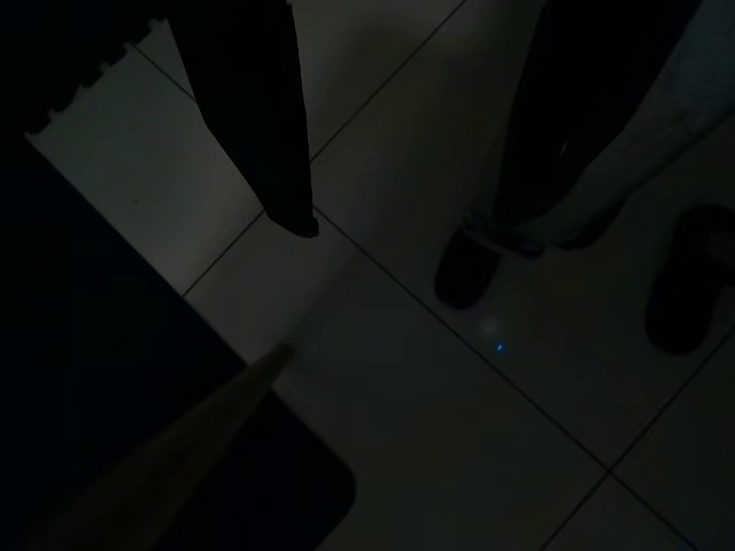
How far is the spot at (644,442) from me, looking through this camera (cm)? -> 58.3 cm
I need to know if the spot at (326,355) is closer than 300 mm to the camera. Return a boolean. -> false
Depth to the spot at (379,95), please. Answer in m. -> 0.699 m
